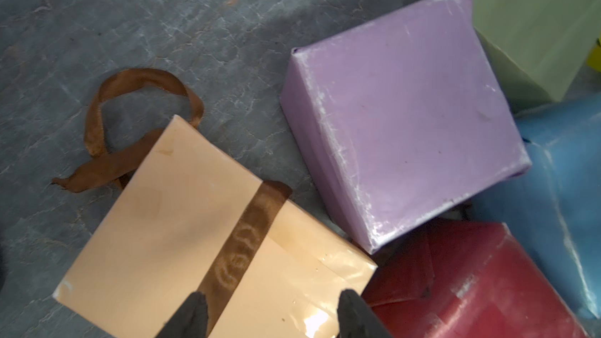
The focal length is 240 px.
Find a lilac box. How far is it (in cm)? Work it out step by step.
Location: (395, 107)
Edge pixels: (366, 23), (440, 213)
Apparent span = √((440 - 366)² + (213 - 23)²) = 204 px
Actual span ≈ 12.7 cm
Distance from the camera = focal length × actual span / apparent span = 240 × 12.7 / 204 = 14.9 cm
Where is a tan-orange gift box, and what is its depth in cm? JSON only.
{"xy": [147, 256], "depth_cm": 15.2}
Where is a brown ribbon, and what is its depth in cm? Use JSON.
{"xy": [109, 168], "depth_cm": 19.4}
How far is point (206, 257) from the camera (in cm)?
15.5
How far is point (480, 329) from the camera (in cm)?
16.2
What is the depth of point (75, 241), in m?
0.205
